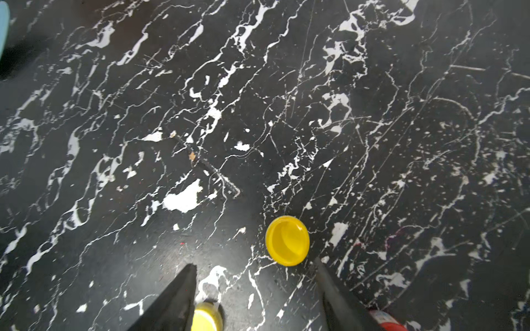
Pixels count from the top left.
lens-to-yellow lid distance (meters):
0.131
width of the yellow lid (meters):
0.031
